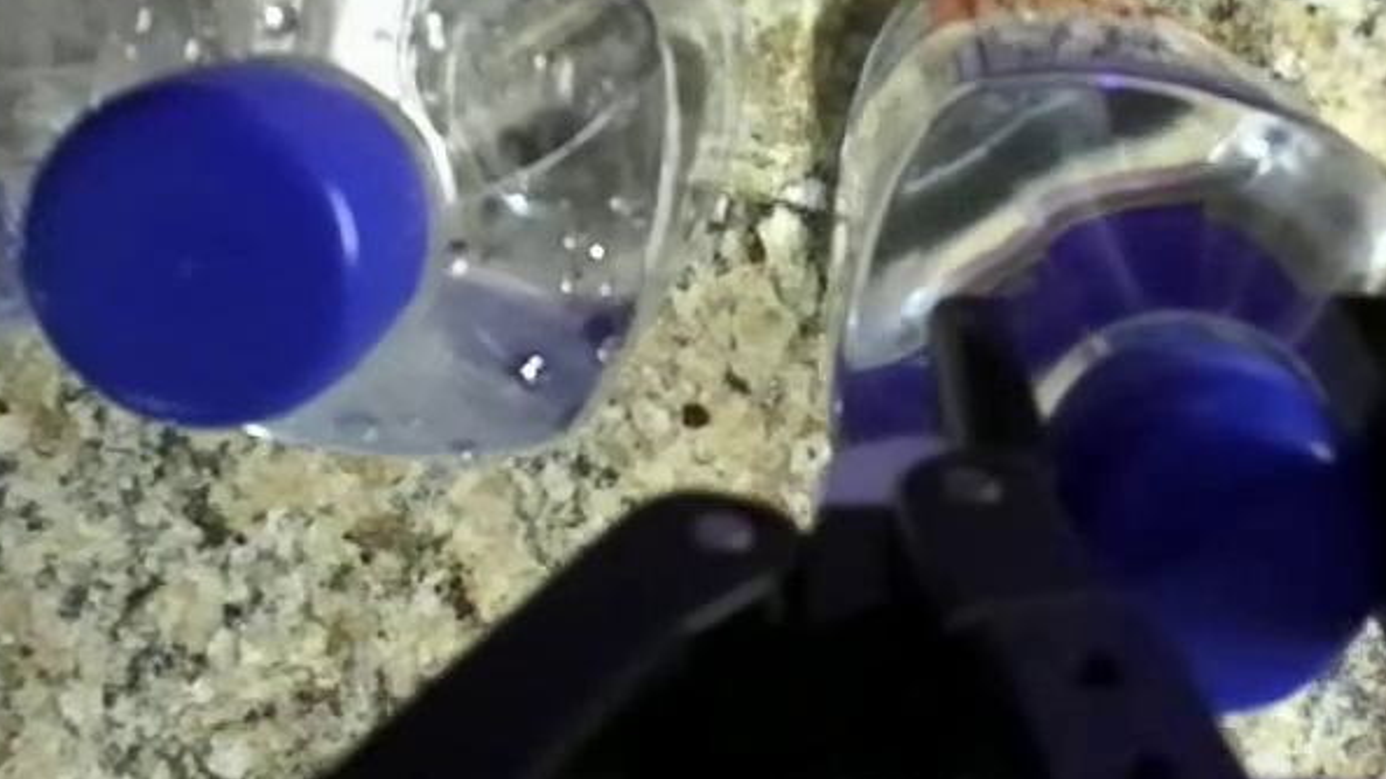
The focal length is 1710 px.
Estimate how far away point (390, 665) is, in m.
0.337
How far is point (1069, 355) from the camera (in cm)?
16.7
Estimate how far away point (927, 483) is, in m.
0.127
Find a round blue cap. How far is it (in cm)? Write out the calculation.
Location: (1209, 497)
Endpoints: (1109, 354), (1344, 646)
Size in the image = √((1344 - 1109)² + (646 - 354)²) = 375 px
Actual size ≈ 3.3 cm
Distance from the camera = focal length × actual size / size in the image = 1710 × 3.3 / 375 = 15.0 cm
